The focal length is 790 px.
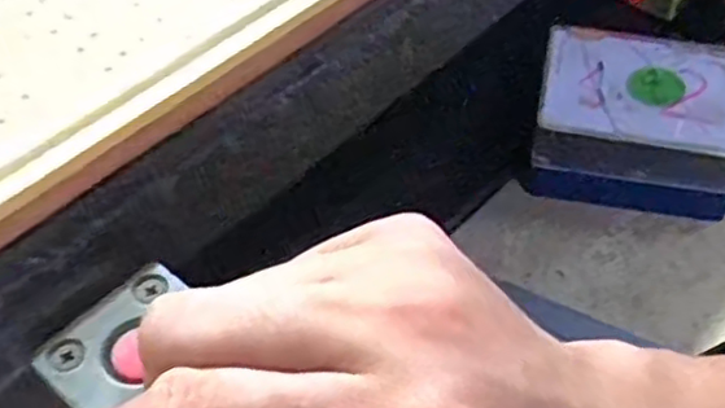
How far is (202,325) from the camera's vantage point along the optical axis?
0.16m

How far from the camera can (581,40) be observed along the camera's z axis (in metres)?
0.42

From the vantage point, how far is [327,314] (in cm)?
16.3

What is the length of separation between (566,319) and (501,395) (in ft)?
0.72

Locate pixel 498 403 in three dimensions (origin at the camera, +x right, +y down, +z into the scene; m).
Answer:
(0.029, 0.042, 0.162)

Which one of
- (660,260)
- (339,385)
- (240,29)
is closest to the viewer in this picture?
(339,385)

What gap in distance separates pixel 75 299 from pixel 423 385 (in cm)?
11.1

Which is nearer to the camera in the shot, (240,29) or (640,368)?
(640,368)

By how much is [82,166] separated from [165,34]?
47 mm

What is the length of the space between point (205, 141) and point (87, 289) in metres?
0.05

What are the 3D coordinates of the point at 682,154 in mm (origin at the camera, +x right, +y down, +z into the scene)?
(156, -24, 372)

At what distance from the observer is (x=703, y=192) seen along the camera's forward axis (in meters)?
0.39

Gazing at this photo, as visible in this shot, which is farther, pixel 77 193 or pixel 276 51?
pixel 276 51

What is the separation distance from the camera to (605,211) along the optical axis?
410mm

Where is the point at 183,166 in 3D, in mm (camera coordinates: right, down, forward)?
(-50, -10, 234)

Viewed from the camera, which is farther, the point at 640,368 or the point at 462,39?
the point at 462,39

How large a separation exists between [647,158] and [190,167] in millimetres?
239

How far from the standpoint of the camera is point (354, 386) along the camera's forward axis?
152mm

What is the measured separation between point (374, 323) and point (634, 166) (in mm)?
264

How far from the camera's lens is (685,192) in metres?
0.39

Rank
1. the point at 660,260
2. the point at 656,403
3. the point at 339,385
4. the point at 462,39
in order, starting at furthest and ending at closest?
the point at 660,260 → the point at 462,39 → the point at 656,403 → the point at 339,385

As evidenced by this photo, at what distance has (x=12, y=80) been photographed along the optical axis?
22.9 centimetres

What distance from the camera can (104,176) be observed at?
22.0cm
